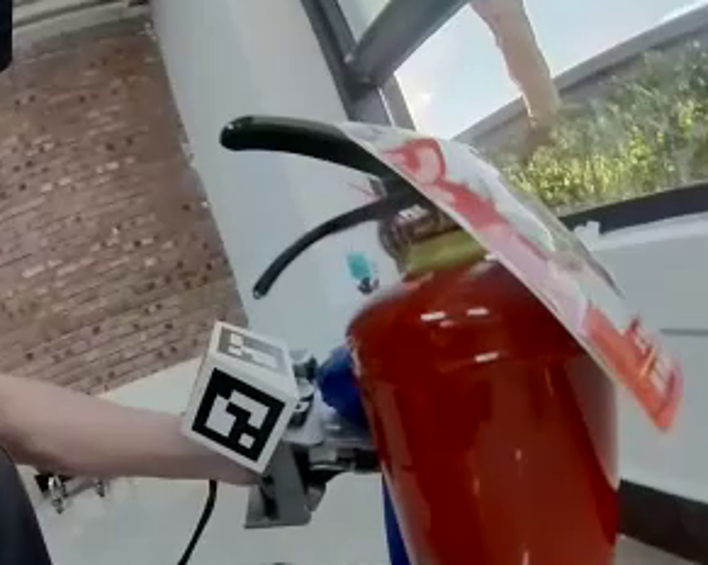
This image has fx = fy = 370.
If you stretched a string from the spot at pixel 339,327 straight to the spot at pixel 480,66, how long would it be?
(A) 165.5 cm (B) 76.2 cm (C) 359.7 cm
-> B
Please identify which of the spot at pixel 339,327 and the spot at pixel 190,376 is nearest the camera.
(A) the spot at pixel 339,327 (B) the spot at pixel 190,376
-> A
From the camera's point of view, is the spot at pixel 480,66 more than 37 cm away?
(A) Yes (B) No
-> A
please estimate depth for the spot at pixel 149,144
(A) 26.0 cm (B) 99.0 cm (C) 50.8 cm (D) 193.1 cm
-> D
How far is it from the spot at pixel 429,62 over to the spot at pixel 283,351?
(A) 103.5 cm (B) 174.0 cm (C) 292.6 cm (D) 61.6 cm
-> A
